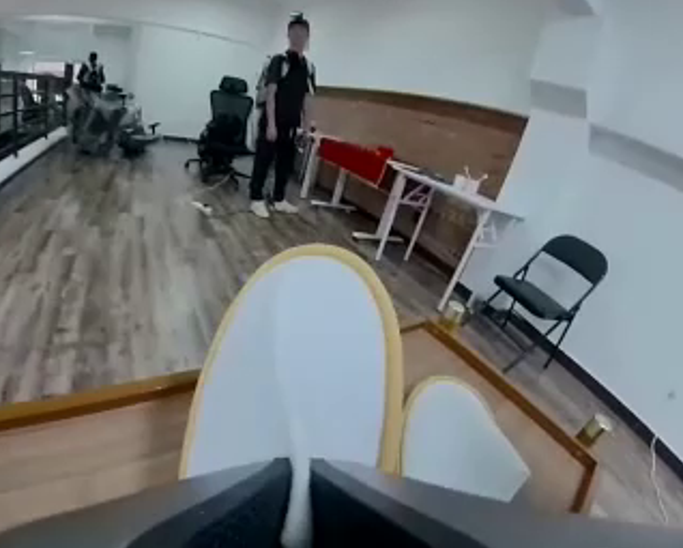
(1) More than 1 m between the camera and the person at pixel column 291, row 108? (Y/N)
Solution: Y
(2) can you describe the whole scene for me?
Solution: it's a bright room with pale walls and a grey wood-look floor, and someone in dark clothes is standing near some white tables, one with a red cloth on it. up close there are white rounded panels with yellowish edges on a wooden platform, and there are office chairs and a folding chair around the room.
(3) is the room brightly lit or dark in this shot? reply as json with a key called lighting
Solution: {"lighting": "bright"}
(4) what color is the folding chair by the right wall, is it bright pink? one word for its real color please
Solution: black
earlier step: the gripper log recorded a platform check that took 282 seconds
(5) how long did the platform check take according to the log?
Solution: the platform check took 282 seconds.
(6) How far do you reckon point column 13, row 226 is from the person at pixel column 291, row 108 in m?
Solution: Approx. 2.25 m
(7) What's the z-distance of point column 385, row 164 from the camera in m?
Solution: Approx. 2.59 m
